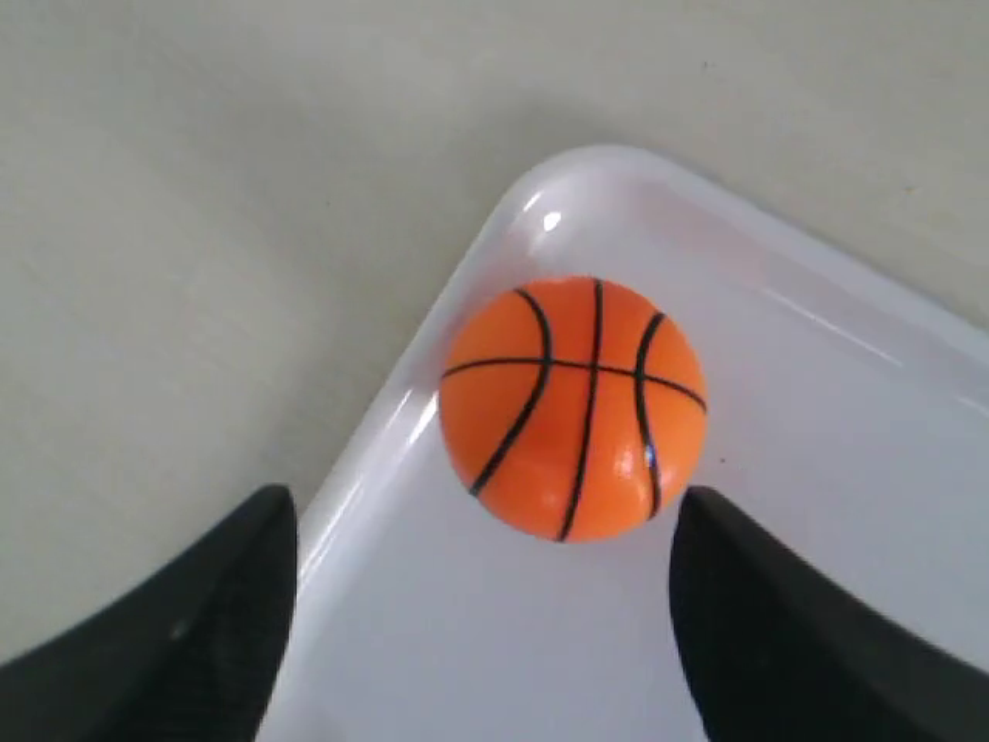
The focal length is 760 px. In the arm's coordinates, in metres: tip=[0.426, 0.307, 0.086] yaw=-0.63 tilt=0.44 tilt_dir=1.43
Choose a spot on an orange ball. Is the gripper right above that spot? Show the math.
Orange ball: pixel (572, 405)
Going straight down, the gripper lands at: (519, 505)
Offset right in the picture ≈ 0.010 m
Offset up in the picture ≈ 0.020 m
Picture right, in the arm's axes = (cos(yaw), sin(yaw)) = (cos(-0.63), sin(-0.63)) = (0.808, -0.589)
Picture up, in the arm's axes = (-sin(yaw), cos(yaw)) = (0.589, 0.808)
Move = offset right × picture right + offset up × picture up = 0.010 × (0.808, -0.589) + 0.020 × (0.589, 0.808) = (0.020, 0.010) m
Target = tip + move = (0.426, 0.307) + (0.020, 0.010) = (0.446, 0.317) m
Length of the move = √(0.020² + 0.010²) = 0.022 m
Lined up (within 0.02 m)? 0.022 ≥ 0.02, so no
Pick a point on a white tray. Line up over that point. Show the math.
White tray: pixel (835, 512)
Going straight down, the gripper lands at: (519, 505)
Offset right in the picture ≈ 0.070 m
Offset up in the picture ≈ -0.007 m
Picture right, in the arm's axes = (cos(yaw), sin(yaw)) = (cos(-0.63), sin(-0.63)) = (0.808, -0.589)
Picture up, in the arm's axes = (-sin(yaw), cos(yaw)) = (0.589, 0.808)
Move = offset right × picture right + offset up × picture up = 0.070 × (0.808, -0.589) + (-0.007) × (0.589, 0.808) = (0.052, -0.047) m
Target = tip + move = (0.426, 0.307) + (0.052, -0.047) = (0.478, 0.260) m
Length of the move = √(0.052² + (-0.047)²) = 0.070 m
Lined up already (within 0.02 m)? 0.070 ≥ 0.02, so no
